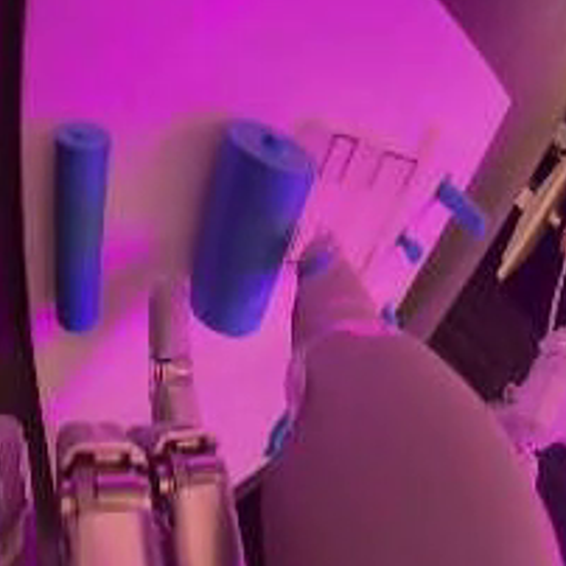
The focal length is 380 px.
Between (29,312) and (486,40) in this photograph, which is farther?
(486,40)

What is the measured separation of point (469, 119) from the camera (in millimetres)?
272

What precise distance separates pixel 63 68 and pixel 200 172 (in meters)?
0.056

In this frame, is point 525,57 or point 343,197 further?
point 525,57

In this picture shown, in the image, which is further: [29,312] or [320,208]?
[320,208]

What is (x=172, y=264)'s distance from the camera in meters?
0.144

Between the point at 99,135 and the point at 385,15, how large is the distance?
0.124 metres

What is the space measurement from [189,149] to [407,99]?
13.0 centimetres

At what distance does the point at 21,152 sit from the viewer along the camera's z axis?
85 millimetres

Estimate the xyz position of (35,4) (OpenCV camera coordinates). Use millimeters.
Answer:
(-55, -55, 70)

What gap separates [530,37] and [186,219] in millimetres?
338

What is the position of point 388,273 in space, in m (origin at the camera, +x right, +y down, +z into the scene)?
(0.088, -0.008, 0.316)

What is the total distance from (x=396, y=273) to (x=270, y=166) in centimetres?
24.1

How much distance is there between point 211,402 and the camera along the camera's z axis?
0.229 m

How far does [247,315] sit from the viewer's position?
14.7cm

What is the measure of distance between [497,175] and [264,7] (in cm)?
42.9

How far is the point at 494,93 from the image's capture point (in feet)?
0.931

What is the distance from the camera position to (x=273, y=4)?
0.370ft

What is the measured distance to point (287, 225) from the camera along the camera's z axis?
0.129 metres

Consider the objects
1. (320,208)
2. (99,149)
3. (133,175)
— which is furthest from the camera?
(320,208)

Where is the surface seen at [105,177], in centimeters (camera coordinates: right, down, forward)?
(-4.5, -2.3, 9.2)

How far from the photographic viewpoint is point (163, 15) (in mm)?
92

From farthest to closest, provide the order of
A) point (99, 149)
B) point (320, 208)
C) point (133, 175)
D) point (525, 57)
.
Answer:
point (525, 57) → point (320, 208) → point (133, 175) → point (99, 149)
